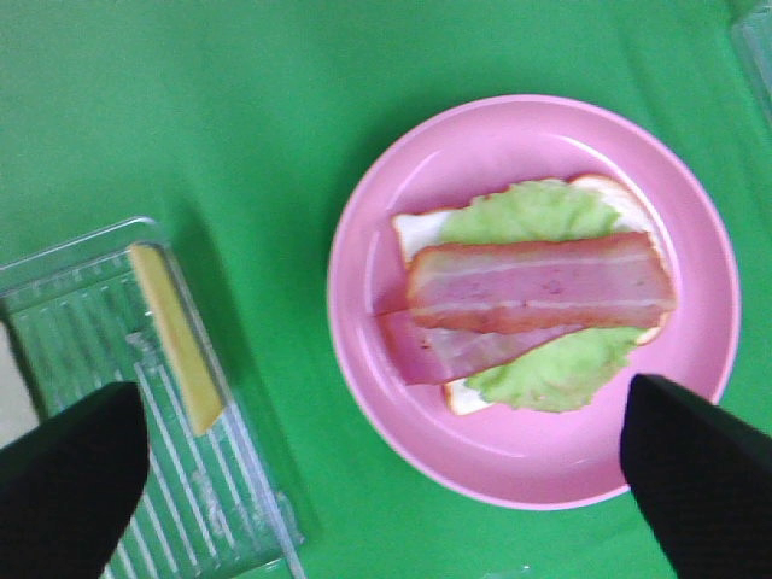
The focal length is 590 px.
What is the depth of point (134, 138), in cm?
31.8
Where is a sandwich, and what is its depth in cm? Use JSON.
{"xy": [539, 282], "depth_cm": 29.9}
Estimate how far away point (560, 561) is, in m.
0.334
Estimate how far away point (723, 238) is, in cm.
30.4
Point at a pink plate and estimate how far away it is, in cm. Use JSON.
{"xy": [519, 458], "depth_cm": 31.5}
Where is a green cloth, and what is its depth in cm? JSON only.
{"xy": [232, 121], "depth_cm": 32.1}
